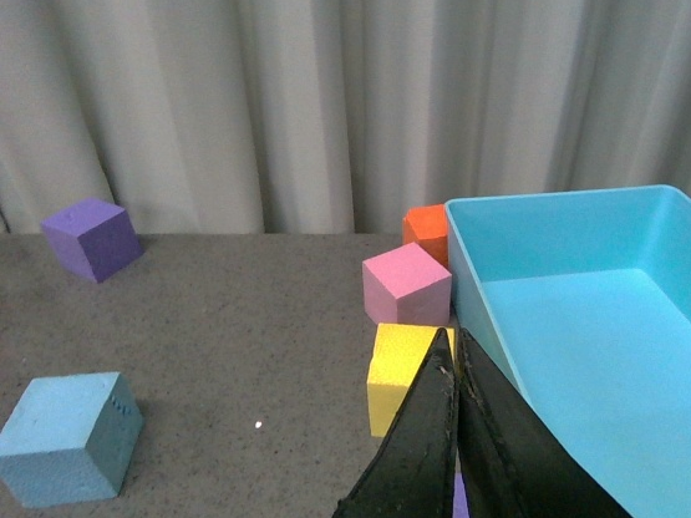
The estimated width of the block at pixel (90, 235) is 8.4 cm.
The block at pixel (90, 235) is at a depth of 50.4 cm.
